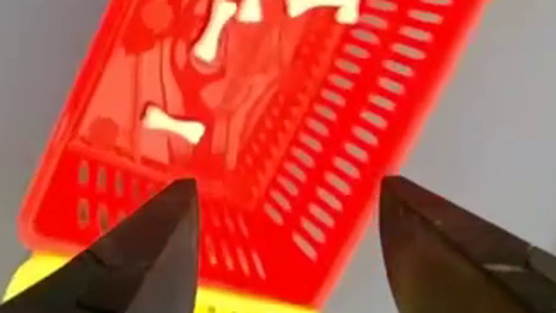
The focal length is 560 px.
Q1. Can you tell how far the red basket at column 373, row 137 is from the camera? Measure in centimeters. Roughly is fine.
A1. Roughly 21 centimeters.

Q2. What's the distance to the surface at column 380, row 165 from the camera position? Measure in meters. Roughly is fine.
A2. Roughly 0.21 meters.

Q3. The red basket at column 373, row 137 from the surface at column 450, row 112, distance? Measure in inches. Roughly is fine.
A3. Roughly 3 inches.

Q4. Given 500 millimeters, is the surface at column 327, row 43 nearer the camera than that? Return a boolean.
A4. True

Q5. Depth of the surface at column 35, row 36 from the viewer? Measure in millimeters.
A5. Roughly 194 millimeters.

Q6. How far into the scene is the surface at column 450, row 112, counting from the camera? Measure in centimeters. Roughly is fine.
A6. Roughly 28 centimeters.

